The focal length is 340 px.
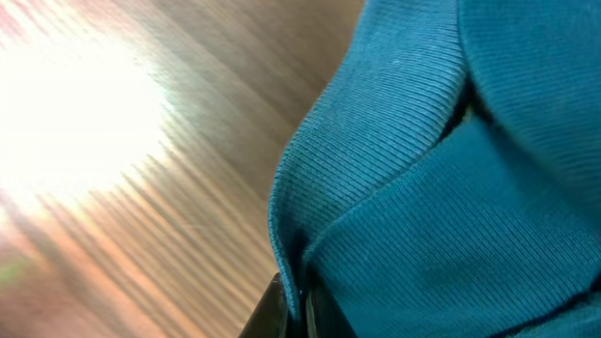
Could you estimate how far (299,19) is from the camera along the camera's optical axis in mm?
159

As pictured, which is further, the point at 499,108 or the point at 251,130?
the point at 251,130

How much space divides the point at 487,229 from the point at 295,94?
105 mm

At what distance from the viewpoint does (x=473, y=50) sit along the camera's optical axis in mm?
134

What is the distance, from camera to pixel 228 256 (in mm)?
196

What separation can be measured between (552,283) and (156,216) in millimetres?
200

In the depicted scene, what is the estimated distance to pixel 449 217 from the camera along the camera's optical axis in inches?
5.32

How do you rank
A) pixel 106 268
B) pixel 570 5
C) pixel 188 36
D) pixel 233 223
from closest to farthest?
pixel 570 5 → pixel 188 36 → pixel 233 223 → pixel 106 268

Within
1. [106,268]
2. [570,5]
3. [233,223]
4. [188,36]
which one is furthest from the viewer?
[106,268]

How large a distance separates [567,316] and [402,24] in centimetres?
14.5

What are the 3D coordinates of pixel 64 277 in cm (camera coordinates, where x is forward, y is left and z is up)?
(22.1, 15.5, -7.1)

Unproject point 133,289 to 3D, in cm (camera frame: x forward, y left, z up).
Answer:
(21.4, 10.6, -7.7)

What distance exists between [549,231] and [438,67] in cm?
8.2

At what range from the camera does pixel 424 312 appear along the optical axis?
0.142 meters

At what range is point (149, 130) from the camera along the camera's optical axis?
186mm

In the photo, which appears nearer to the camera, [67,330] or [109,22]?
[109,22]

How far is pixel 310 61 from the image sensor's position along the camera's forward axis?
0.163 meters

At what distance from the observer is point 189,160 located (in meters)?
0.186

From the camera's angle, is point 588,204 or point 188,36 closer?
point 588,204

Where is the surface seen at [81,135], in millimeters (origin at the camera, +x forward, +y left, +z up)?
(194, 127, 19)

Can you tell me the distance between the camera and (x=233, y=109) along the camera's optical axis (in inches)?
6.86

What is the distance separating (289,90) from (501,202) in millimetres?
107

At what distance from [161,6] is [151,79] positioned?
0.120 ft
